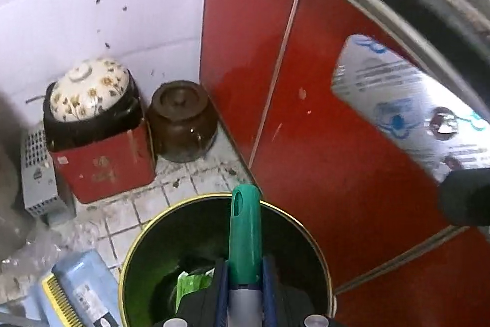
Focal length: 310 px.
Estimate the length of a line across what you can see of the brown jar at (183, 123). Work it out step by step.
Real size ≈ 24.6 cm
Edges: (175, 80), (190, 161)
Size in the image = sqrt((190 - 175)^2 + (161 - 80)^2) = 82 px
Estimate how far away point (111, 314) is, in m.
0.679
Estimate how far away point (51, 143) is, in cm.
62.6
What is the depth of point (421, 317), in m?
0.369
